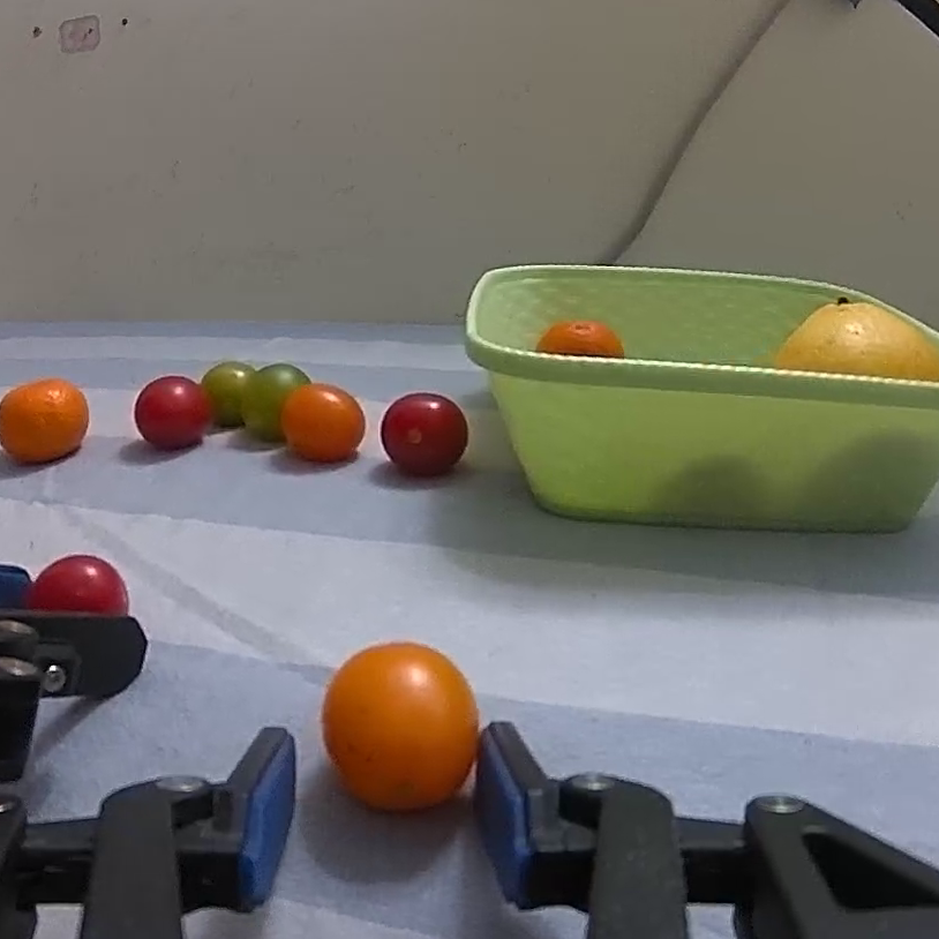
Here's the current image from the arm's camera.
Which way, right or left, should you tell someone standing behind the camera and facing the same way to turn so the green basket at (736, 449) is straight ahead?
Answer: right
If this photo were mirrored left-to-right, would the large yellow fruit at (861, 343) appear on the left or right of the red tomato at (77, 586)?
Answer: left
One person says the large yellow fruit at (861, 343) is left of the red tomato at (77, 586) in the camera view; another says right. Which word did the correct person use: right or left?
Answer: right
